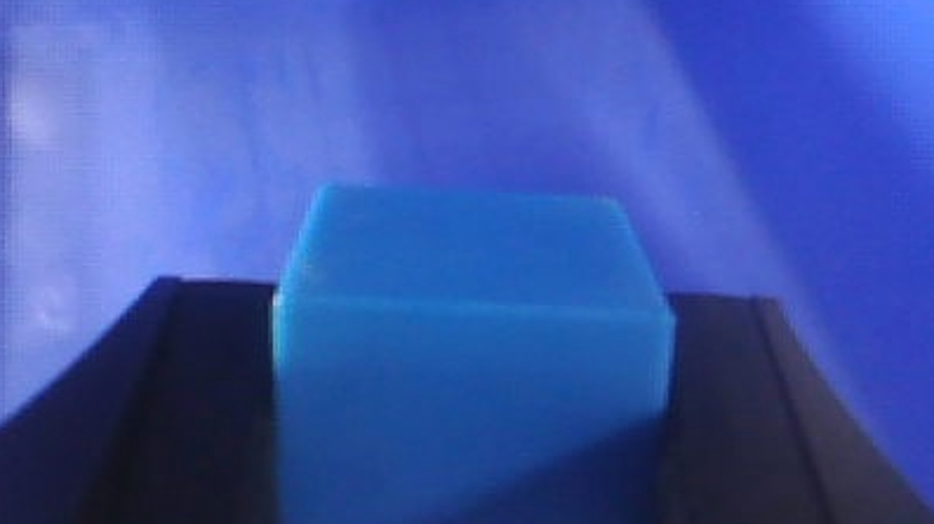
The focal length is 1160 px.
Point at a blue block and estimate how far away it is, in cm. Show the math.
Position in the image: (476, 339)
Opposite edges: (277, 412), (656, 426)
Size in pixels = sqrt((656 - 277)^2 + (426 - 412)^2) = 379 px
Real size: about 3.1 cm
Depth = focal length * real size / size in pixels = 1160 * 3.1 / 379 = 9.5 cm
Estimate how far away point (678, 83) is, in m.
0.477
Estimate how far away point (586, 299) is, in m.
0.095
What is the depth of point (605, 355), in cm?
9.3
